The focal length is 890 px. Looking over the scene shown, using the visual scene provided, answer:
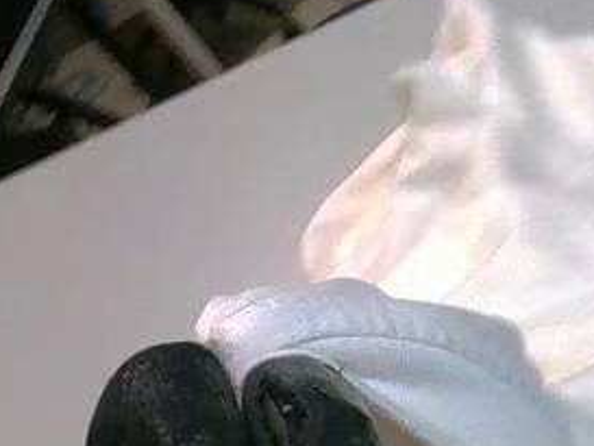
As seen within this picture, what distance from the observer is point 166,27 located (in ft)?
3.70

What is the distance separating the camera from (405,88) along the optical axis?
1.061ft

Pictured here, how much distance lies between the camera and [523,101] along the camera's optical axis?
0.31 metres

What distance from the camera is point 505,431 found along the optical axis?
0.11m

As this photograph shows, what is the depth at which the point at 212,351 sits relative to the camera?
9.5 centimetres

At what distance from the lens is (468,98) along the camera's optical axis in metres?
0.31

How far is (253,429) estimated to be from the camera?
0.08m

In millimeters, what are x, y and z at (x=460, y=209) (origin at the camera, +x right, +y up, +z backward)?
(53, 4, -305)

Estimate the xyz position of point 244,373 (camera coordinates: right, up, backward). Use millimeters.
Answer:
(-6, -16, -92)

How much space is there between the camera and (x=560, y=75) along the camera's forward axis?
0.32 m

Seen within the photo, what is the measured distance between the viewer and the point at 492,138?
0.989 feet

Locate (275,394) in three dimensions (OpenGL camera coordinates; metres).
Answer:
(-0.002, -0.016, -0.081)
